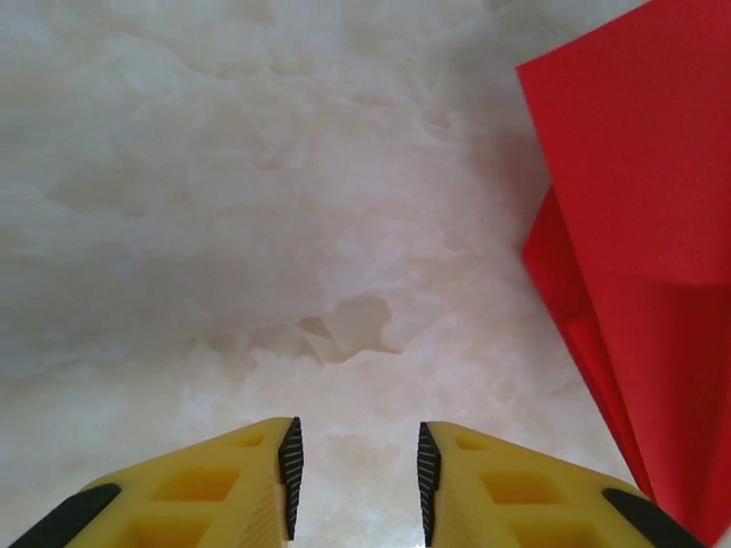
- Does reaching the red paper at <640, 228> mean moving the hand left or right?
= right
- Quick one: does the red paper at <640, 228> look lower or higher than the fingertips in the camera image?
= higher
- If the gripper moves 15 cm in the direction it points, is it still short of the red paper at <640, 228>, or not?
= no
